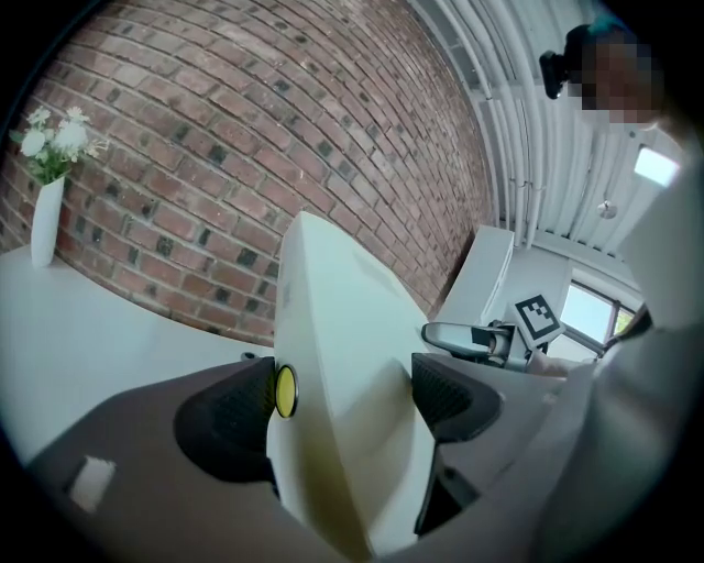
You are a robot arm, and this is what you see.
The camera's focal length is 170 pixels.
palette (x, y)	no palette in view
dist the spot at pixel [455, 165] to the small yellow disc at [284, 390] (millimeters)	1153
